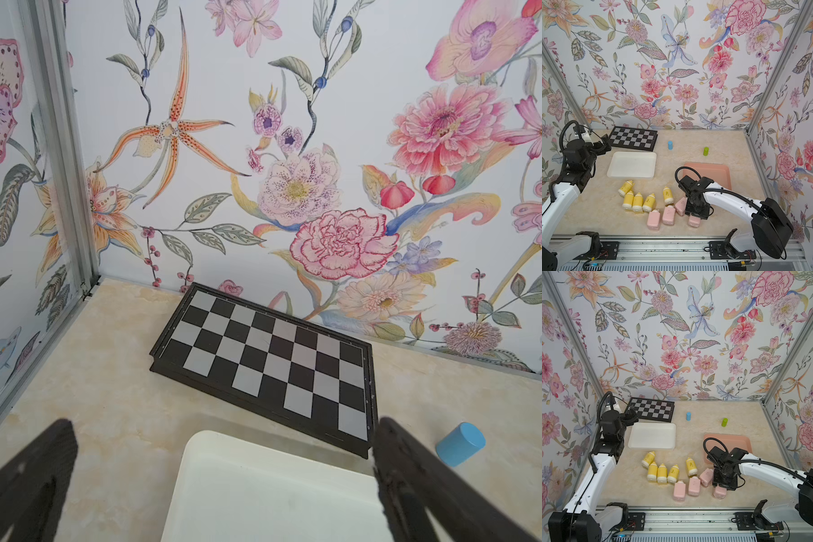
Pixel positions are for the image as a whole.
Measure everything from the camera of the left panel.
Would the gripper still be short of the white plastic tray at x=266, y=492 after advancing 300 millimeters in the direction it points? no
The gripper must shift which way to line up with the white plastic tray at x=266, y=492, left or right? Right!
